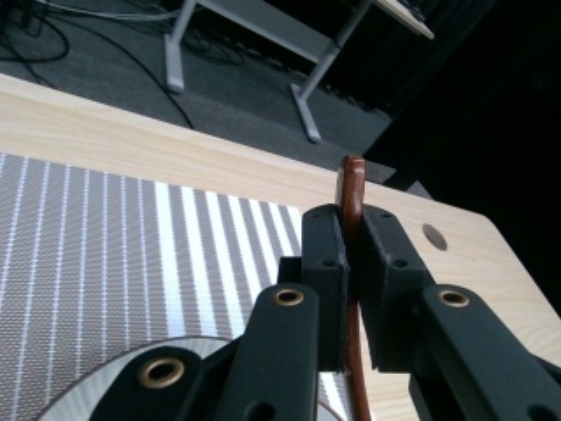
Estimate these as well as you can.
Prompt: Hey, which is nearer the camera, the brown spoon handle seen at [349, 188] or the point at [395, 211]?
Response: The brown spoon handle seen at [349, 188].

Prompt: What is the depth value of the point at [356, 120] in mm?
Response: 2537 mm.

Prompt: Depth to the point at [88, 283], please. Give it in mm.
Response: 250 mm.

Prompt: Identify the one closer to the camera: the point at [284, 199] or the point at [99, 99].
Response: The point at [284, 199].

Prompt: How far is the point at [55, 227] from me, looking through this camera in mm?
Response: 263 mm.

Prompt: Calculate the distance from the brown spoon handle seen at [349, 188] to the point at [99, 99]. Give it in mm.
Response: 1496 mm.

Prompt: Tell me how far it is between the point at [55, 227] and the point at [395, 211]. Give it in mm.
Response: 411 mm.

